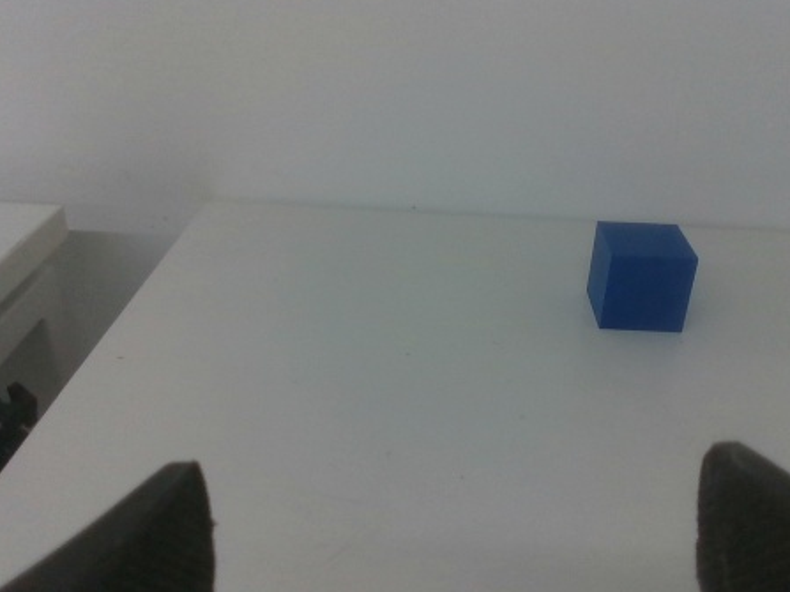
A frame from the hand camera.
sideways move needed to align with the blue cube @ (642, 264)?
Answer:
Right 11.6 cm
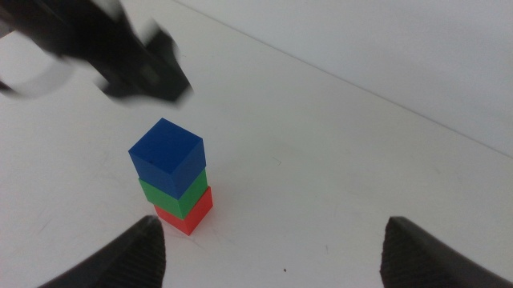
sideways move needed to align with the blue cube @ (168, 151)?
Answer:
Left 9.1 cm
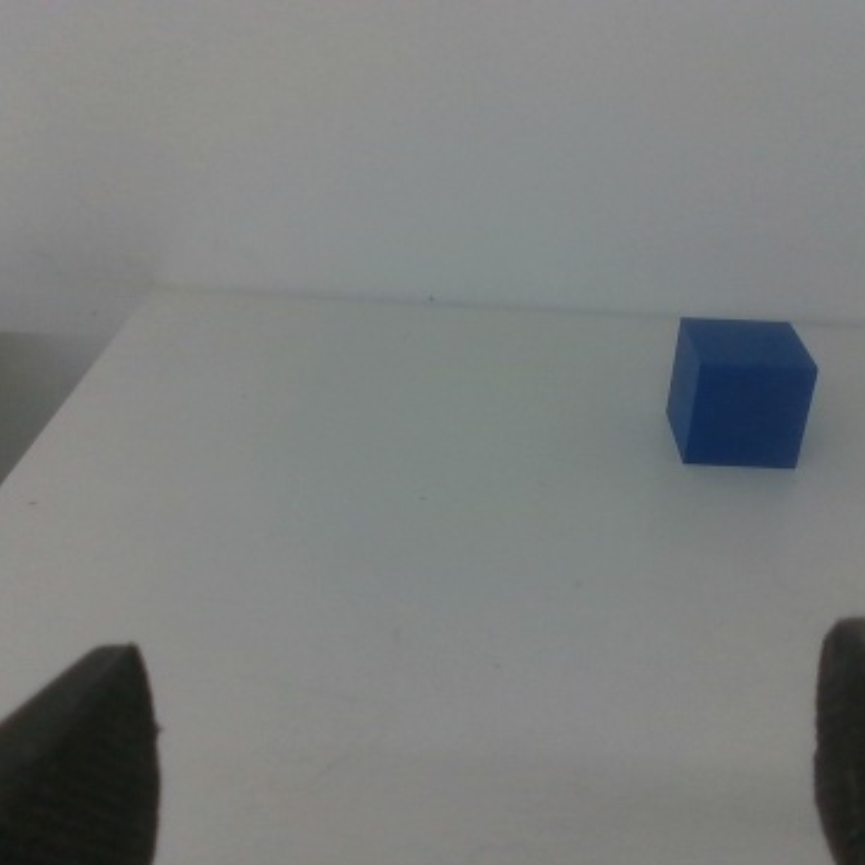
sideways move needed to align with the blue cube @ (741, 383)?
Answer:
Right 11.6 cm
